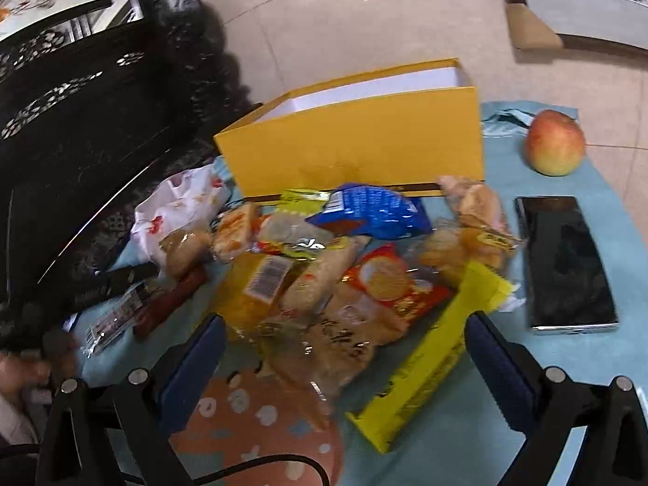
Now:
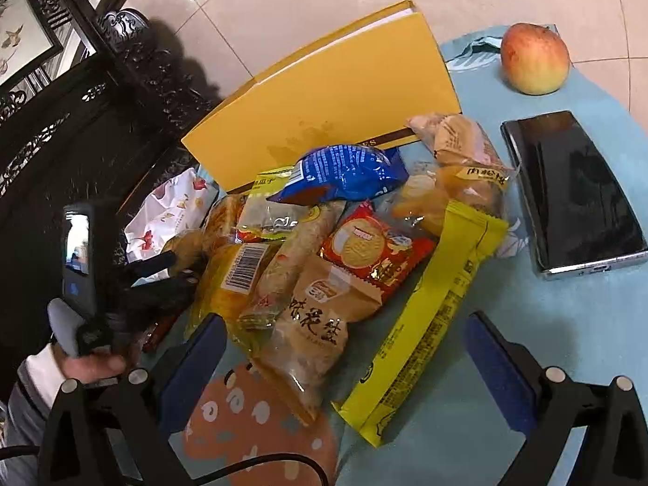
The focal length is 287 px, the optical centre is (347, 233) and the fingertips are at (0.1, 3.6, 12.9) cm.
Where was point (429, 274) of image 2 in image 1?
[447, 316]
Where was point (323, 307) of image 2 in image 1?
[355, 329]
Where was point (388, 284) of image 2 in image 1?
[407, 318]
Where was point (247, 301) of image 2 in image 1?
[269, 310]
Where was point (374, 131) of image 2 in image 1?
[404, 179]
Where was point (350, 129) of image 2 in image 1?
[383, 171]
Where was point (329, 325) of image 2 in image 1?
[358, 345]
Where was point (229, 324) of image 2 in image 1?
[245, 328]
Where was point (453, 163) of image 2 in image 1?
[474, 226]
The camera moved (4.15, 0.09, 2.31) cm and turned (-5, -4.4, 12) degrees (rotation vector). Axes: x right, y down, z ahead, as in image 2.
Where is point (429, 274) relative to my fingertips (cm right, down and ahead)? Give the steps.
In image 1: (447, 316)
Lens distortion: too large to triangulate
Depth ~ 14.0 cm
Right of the camera = (x - centre x) * depth / focal length = (429 - 347) * 14.0 / 287 = 4.0 cm
Down from the camera = (y - centre y) * depth / focal length = (274 - 233) * 14.0 / 287 = 2.0 cm
From the fingertips = (right, down, depth) - fingertips = (4.0, 2.0, 14.0) - (0.1, 3.6, 12.9) = (3.9, -1.6, 1.1) cm
Between the fingers? maybe
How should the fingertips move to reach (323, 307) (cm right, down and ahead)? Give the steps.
In image 1: (355, 329)
Lens distortion: small
With the camera's turn undone = (355, 329) rotated by (5, 4.4, -12) degrees = (393, 297)
Shift in x = 393 - 323 = 70 px
Pixels from centre = 393 - 347 = 46 px
Depth = (focal length * move right - pixels from centre * move ahead) / shift = (287 * 4.15 - 46 * 2.31) / 70 = (1191.05 - 106.26) / 70 = 1084.79 / 70 = 15.5 cm
Right of the camera = (x - centre x) * depth / focal length = (323 - 347) * 15.5 / 287 = -1.3 cm
Down from the camera = (y - centre y) * depth / focal length = (307 - 233) * 15.5 / 287 = 4.0 cm
From the fingertips = (right, down, depth) - fingertips = (-1.3, 4.0, 15.5) - (0.1, 3.6, 12.9) = (-1.4, 0.4, 2.6) cm
Between the fingers? no
